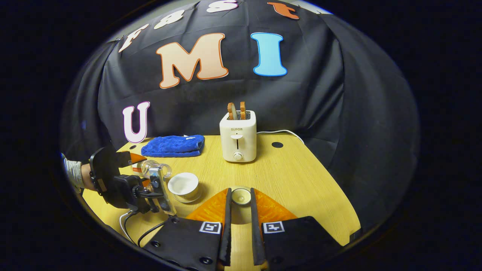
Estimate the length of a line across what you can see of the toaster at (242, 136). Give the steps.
True size ≈ 12.3 cm
Endpoints: (220, 136), (256, 136)
Size in pixels = 256 − 220 = 36 px
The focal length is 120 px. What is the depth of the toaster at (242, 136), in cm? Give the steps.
Distance = focal length × true size / size in pixels = 120 × 12.3 / 36 = 41.0 cm
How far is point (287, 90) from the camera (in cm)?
54.0
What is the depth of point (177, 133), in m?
0.717
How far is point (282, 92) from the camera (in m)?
0.549
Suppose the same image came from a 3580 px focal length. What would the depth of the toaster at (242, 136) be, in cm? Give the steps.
Distance = focal length × true size / size in pixels = 3580 × 12.3 / 36 = 1223.2 cm
